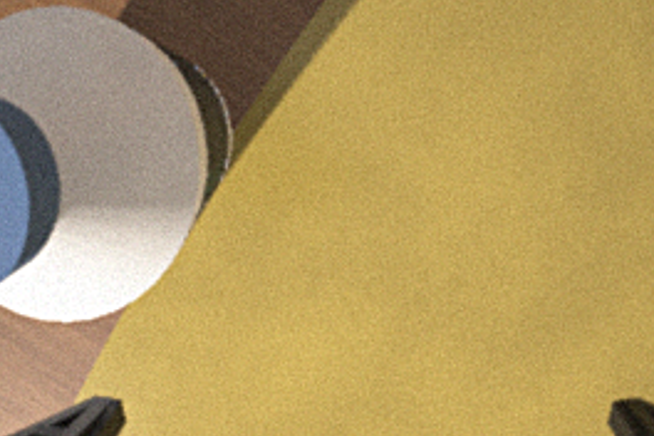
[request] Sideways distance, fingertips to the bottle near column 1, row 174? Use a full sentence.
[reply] I need to move sideways to line up with the bottle near column 1, row 174, and the move is 2.0 in to the left.
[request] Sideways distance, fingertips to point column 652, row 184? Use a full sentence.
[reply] I need to move sideways to line up with point column 652, row 184, and the move is 5.2 in to the right.
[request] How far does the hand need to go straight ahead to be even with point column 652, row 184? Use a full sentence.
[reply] The approach depth from the fingertips to point column 652, row 184 is about 6.6 in.
